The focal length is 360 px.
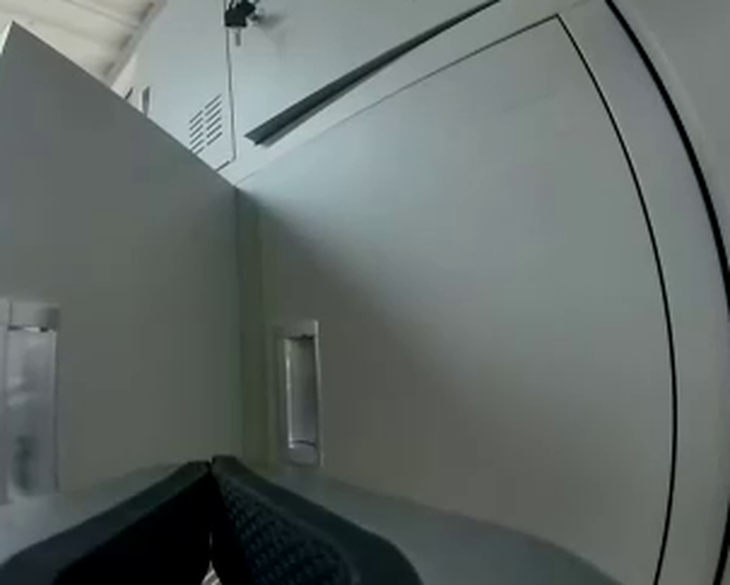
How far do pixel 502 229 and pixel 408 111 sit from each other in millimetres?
103

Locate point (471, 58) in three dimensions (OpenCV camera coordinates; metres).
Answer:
(0.078, -0.147, 0.226)

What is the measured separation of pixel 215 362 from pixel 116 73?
203.6 centimetres

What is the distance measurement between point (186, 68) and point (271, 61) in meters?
0.210

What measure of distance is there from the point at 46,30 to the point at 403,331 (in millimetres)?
2128

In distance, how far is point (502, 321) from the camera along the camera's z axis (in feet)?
0.694

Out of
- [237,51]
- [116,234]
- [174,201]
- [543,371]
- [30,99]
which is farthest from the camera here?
[237,51]

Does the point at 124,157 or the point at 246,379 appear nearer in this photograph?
the point at 124,157

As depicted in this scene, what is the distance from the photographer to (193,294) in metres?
0.243

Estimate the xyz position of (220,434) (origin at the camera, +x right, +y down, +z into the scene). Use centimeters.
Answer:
(-10.3, 11.2, 25.4)

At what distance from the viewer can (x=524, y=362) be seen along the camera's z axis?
0.667 feet

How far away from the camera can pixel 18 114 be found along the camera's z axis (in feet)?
0.336

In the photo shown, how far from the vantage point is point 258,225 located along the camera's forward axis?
12.43 inches

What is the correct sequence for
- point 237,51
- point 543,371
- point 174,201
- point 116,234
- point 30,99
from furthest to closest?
point 237,51 > point 174,201 > point 543,371 > point 116,234 > point 30,99

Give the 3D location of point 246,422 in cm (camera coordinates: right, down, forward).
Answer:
(-9.4, 11.3, 29.0)

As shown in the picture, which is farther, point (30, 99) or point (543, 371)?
point (543, 371)

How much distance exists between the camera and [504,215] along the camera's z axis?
215 millimetres

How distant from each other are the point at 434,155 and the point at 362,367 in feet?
0.474

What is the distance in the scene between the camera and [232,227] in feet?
1.043

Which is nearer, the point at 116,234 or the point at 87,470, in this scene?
the point at 87,470

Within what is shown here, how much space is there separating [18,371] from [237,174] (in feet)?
0.936

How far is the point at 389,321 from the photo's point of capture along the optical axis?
0.245m

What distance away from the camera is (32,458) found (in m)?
0.100
